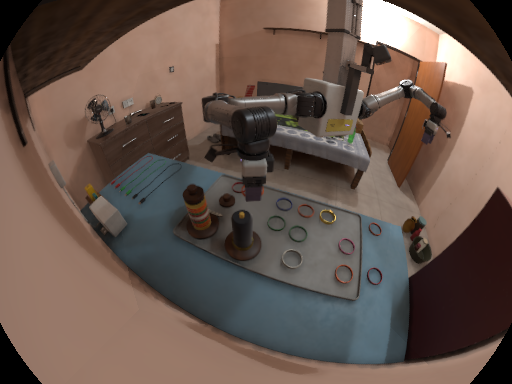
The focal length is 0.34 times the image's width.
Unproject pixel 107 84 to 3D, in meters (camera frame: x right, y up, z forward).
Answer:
(-1.538, 1.113, 1.068)

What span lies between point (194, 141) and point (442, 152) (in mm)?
3773

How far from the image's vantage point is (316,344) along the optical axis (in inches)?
11.19

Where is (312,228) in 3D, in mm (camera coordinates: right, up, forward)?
(188, -121, 546)

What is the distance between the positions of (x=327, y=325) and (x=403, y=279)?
0.33 m

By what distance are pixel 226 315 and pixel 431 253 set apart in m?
2.07

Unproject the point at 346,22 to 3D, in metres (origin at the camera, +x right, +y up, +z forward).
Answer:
(0.395, 0.740, 0.417)

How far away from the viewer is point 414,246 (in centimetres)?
119.8

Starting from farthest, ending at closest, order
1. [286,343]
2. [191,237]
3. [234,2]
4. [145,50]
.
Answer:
[234,2], [145,50], [191,237], [286,343]

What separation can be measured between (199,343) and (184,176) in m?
0.73

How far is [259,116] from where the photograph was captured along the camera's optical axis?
30.4 centimetres

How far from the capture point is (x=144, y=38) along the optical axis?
45.14 inches

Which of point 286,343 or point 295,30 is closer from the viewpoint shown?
point 286,343

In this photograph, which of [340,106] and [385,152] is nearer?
[340,106]

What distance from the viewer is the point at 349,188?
6.372ft

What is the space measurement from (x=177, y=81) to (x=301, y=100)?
225.8 cm

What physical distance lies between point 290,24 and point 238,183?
2885 mm

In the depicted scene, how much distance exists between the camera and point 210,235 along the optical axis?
0.50 m

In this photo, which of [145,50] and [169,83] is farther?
[169,83]

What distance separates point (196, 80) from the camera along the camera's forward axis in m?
2.32

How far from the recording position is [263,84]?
2.63 m

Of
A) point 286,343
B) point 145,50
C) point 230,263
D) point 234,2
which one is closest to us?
point 286,343

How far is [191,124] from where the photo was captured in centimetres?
264.7
